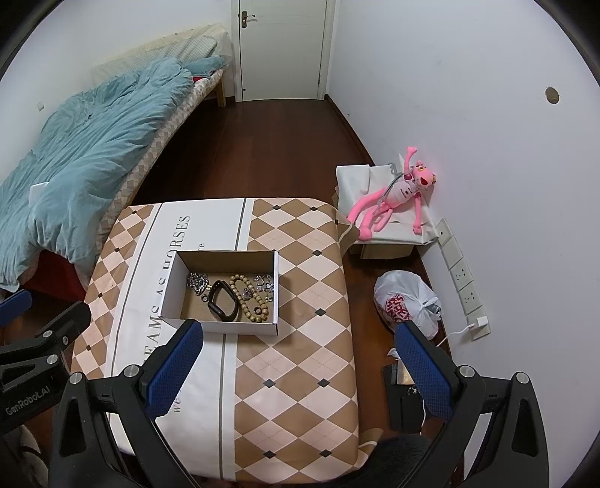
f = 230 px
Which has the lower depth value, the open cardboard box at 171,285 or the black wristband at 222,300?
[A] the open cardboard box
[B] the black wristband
[A] the open cardboard box

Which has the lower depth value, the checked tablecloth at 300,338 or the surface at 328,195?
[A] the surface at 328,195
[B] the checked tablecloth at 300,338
[B] the checked tablecloth at 300,338

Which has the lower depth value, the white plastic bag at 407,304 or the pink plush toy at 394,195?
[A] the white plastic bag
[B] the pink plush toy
[A] the white plastic bag

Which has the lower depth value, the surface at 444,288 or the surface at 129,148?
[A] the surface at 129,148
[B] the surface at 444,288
[A] the surface at 129,148

